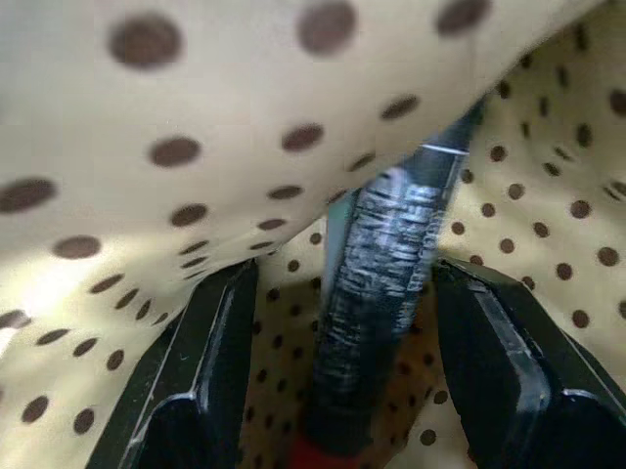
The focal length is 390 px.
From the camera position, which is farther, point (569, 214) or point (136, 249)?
point (569, 214)

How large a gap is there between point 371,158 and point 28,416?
0.08m

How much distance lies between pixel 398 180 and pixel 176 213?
1.73 inches

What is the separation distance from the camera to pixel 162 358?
0.07m

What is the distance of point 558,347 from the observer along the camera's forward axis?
0.208 ft

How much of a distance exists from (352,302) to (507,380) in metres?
0.04

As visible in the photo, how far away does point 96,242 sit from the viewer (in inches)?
2.37

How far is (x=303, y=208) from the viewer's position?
72 millimetres

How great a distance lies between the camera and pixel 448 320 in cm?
8.8

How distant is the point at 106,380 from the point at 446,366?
75 millimetres

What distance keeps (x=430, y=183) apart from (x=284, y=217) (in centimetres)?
3.1

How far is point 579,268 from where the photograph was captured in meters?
0.09

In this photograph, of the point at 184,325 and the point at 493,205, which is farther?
the point at 493,205

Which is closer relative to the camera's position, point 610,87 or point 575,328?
point 610,87

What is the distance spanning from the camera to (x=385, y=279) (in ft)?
0.28

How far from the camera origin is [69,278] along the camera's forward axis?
6.2 cm

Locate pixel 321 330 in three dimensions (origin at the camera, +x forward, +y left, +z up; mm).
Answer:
(97, -3, -24)

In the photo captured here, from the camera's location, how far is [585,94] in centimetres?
7.1

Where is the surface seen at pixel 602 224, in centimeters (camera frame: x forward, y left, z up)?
(8.6, -6.7, 0.2)

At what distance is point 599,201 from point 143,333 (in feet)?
0.34

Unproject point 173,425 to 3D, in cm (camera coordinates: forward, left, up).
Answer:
(6.0, 2.1, -3.0)
